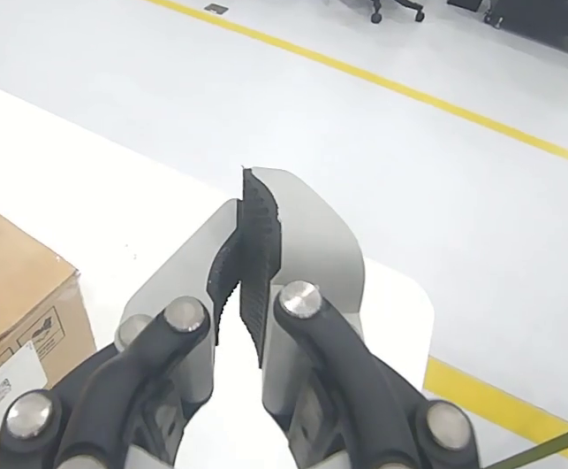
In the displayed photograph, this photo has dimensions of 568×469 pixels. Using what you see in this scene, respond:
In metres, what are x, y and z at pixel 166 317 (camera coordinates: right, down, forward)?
(-0.024, 0.017, 0.083)

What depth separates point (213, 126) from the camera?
1.65m

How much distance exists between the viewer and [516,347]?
52.13 inches

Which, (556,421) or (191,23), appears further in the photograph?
(191,23)

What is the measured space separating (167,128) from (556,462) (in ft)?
5.19

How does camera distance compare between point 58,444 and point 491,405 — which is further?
point 491,405

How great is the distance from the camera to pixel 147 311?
8.9cm

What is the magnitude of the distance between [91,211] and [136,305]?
49.7cm

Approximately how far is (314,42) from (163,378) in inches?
96.10

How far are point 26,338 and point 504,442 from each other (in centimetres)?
121.1

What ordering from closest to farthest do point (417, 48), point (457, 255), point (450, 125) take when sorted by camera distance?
point (457, 255) → point (450, 125) → point (417, 48)

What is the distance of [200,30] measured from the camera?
6.928 ft

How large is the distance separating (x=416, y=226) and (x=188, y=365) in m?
1.55

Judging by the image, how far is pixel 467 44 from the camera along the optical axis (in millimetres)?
2715

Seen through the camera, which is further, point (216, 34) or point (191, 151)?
point (216, 34)

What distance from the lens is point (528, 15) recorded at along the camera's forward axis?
9.585 ft

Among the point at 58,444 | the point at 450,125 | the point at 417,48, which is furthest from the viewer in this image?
the point at 417,48

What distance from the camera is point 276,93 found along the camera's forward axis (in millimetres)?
1892

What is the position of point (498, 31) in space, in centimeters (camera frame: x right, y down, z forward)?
(150.9, -142.7, 298.3)

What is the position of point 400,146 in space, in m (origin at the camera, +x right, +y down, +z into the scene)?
(0.482, -0.371, 1.841)

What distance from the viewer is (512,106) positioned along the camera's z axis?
90.15 inches

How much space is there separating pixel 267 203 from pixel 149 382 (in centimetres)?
5.4

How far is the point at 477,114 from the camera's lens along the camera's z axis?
215.1 cm
